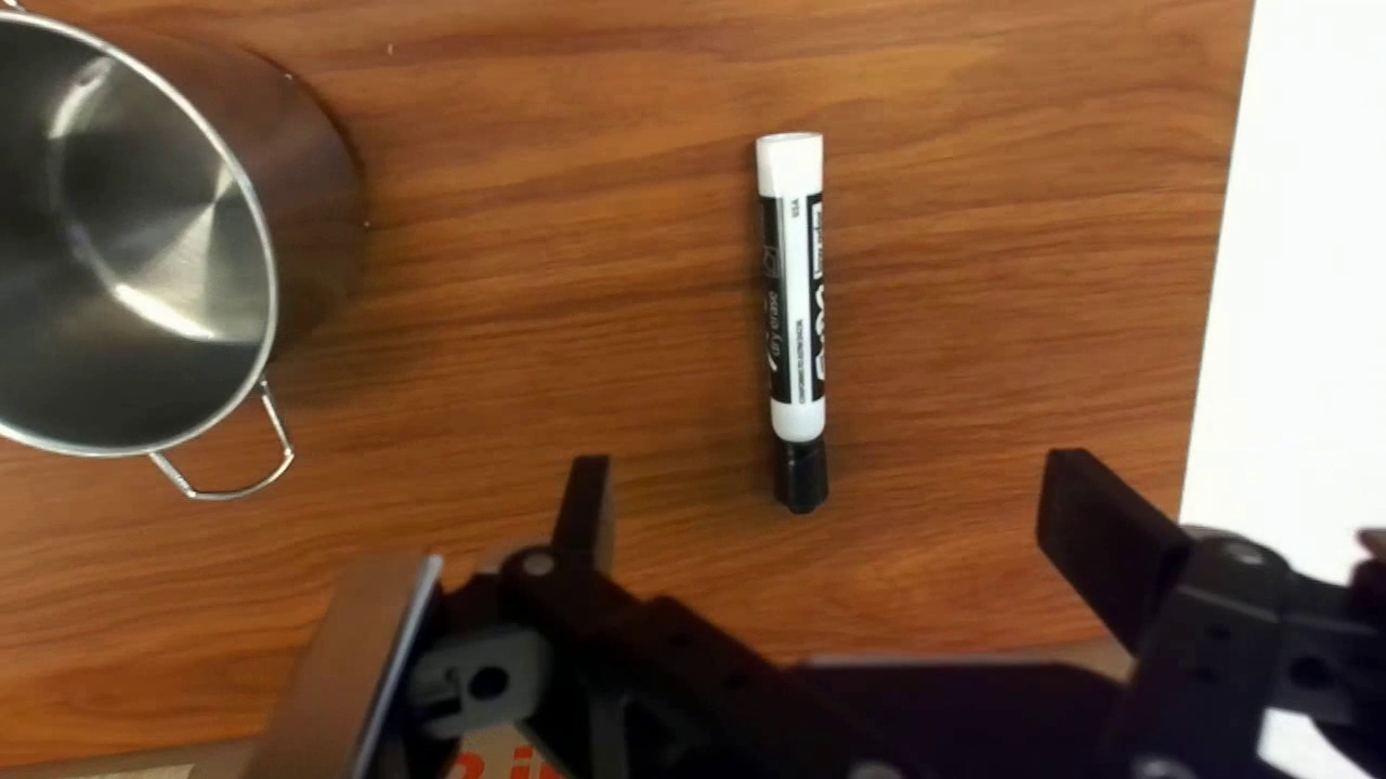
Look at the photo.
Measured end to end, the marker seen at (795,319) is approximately 125 mm.
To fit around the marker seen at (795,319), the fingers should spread 19 mm.
